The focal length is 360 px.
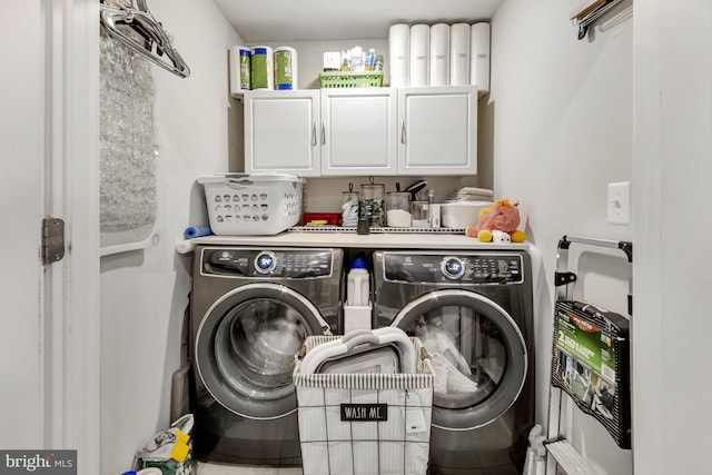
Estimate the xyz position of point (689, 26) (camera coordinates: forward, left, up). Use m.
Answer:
(0.64, -0.59, 0.38)

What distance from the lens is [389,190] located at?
258 cm

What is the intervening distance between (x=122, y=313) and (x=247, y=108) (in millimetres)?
1476

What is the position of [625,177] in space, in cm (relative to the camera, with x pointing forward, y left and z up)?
(107, -80, 18)

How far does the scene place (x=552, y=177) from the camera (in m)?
1.52

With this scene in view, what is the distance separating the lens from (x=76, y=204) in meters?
0.80

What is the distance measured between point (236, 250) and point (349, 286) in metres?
0.55

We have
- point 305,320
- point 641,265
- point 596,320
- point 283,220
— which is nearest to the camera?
point 641,265

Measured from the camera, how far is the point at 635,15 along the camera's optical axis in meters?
0.78

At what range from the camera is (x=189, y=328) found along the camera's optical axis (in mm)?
1734

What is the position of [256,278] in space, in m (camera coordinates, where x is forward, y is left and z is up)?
(1.62, 0.45, -0.19)

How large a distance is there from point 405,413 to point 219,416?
0.92 meters

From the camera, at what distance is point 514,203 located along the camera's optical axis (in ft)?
6.37

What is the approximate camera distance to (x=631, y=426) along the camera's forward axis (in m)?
1.01

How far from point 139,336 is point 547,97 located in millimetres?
1952

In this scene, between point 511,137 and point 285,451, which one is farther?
point 511,137

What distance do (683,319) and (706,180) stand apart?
0.26 meters

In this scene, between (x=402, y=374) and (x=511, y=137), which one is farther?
(x=511, y=137)

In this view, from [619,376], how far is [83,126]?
59.6 inches

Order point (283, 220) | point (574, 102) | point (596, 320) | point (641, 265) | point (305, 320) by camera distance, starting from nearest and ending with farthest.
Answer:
point (641, 265)
point (596, 320)
point (574, 102)
point (305, 320)
point (283, 220)

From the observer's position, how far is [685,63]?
651 millimetres

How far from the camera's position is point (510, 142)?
6.61 ft
